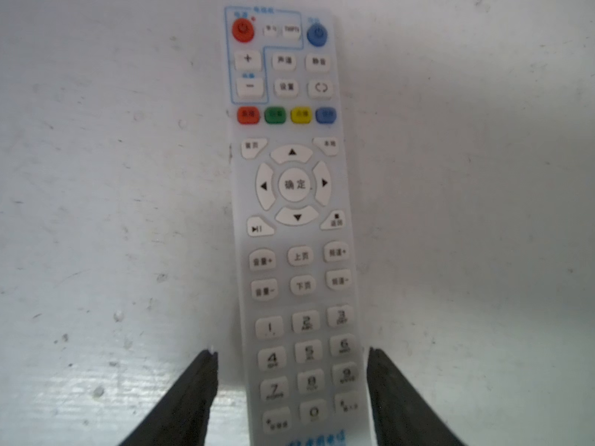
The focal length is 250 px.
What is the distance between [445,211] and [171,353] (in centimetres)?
14.9

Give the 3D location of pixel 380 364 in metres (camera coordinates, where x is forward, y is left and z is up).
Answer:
(0.088, -0.029, -0.046)

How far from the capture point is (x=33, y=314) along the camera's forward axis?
95 millimetres

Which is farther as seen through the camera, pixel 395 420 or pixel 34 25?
pixel 34 25

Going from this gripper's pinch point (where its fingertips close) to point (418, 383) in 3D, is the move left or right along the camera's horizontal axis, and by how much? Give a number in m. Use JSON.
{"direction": "right", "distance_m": 0.066}

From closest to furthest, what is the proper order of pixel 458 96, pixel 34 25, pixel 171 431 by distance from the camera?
pixel 171 431 → pixel 34 25 → pixel 458 96

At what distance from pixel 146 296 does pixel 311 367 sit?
2.88 inches

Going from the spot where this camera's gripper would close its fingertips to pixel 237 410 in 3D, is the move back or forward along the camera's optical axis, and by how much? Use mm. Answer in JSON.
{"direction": "forward", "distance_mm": 19}

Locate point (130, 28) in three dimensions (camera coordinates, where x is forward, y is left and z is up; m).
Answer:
(0.102, 0.070, 0.076)

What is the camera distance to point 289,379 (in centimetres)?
9.9

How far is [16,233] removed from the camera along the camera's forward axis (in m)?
0.093

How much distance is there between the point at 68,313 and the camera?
0.097 m

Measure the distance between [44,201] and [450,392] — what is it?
0.207 m

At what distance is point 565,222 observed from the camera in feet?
0.511

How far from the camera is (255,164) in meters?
0.098

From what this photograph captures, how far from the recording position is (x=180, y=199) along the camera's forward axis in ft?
0.350

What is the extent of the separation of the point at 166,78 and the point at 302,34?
0.199 ft

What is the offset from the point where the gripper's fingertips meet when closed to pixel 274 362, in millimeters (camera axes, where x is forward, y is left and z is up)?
(2, 6, -1)

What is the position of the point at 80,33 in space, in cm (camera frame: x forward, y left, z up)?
(9.8, 8.7, 7.2)

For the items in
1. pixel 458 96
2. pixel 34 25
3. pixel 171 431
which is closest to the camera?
pixel 171 431

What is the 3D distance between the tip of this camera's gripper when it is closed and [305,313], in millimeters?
17

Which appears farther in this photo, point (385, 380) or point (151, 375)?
point (151, 375)

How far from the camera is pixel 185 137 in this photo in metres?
0.107

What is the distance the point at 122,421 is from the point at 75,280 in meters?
0.057

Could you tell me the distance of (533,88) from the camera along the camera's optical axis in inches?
5.97

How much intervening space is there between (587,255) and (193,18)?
25.5 centimetres

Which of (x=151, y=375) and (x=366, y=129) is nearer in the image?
(x=151, y=375)
